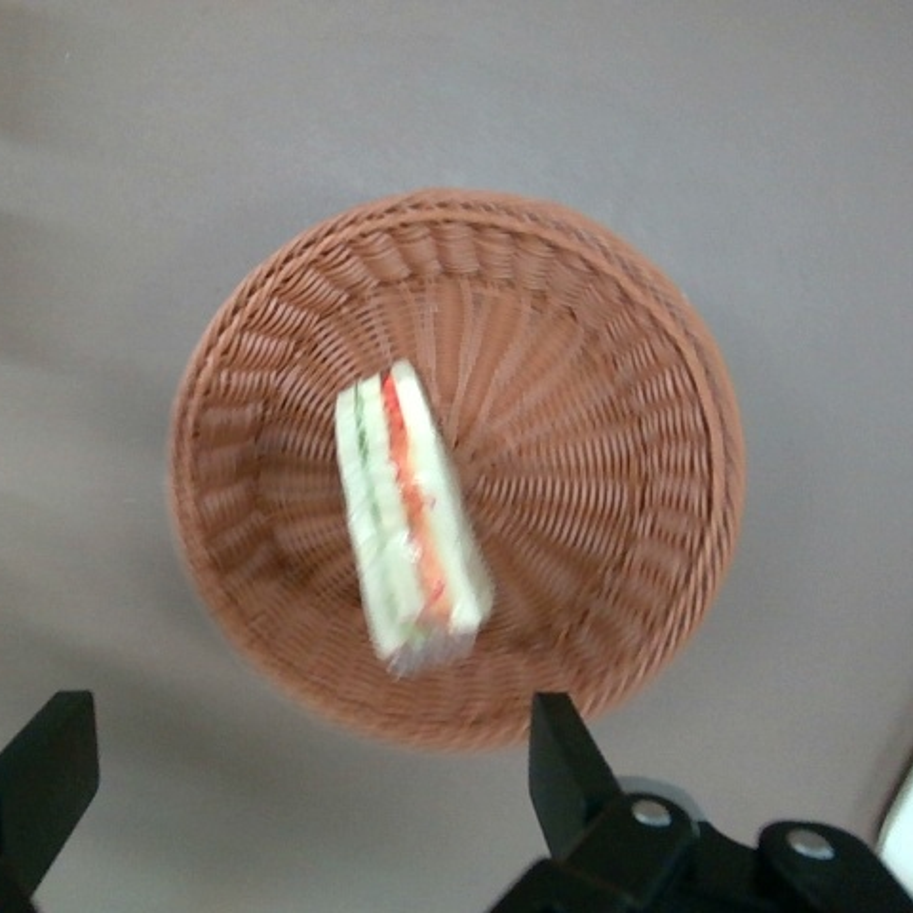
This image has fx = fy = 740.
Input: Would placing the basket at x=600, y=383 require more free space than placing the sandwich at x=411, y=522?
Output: yes
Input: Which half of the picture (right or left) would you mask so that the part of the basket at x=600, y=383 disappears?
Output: right
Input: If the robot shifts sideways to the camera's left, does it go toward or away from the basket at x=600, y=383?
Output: away from
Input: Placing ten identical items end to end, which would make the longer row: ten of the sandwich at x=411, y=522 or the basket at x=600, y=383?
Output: the basket
